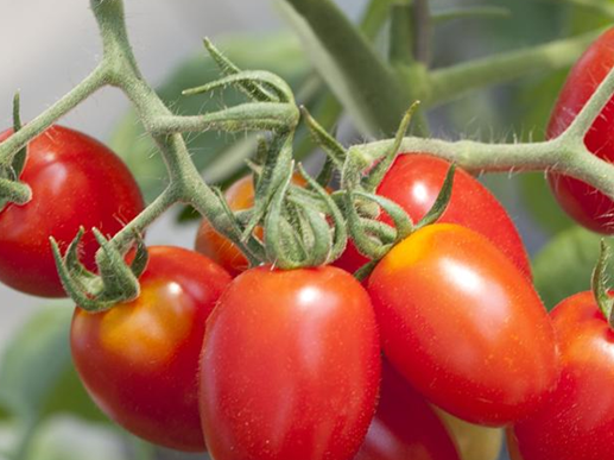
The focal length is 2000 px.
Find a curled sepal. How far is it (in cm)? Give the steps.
Pixel: (106, 276)
Endpoints: (56, 269), (139, 276)
Size in the image = sqrt((139 - 56)^2 + (276 - 269)^2) = 83 px
Real size: about 1.4 cm
Depth = focal length * real size / size in the image = 2000 * 1.4 / 83 = 33.7 cm
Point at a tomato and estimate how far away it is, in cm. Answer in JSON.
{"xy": [287, 380], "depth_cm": 32.7}
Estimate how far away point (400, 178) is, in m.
0.35
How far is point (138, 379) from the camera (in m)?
0.35
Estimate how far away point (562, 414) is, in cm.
34.8
